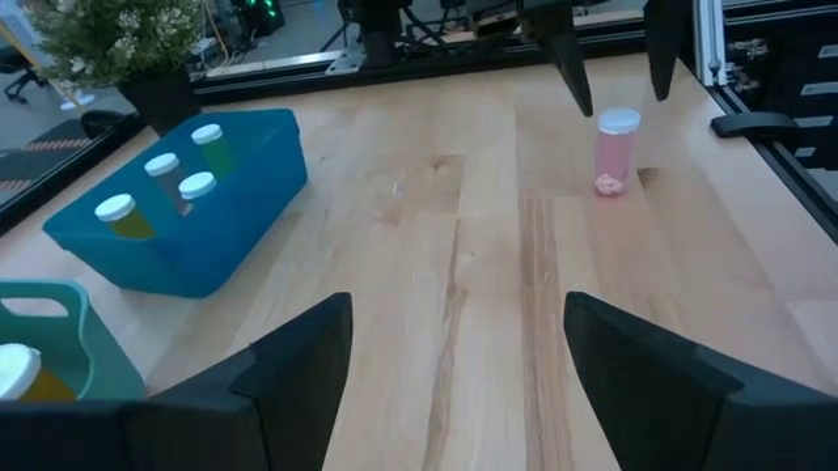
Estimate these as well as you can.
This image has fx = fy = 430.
If the pink translucent bottle located at [618, 118] were used as a stand-in for the size of the blue bin located at [178, 263], would that overestimate or underestimate the size of the blue bin located at [178, 263]? Return JSON. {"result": "underestimate"}
When sorting by increasing size, is it an error if the blue bin located at [178, 263] comes later than the pink translucent bottle located at [618, 118]? Return JSON. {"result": "no"}
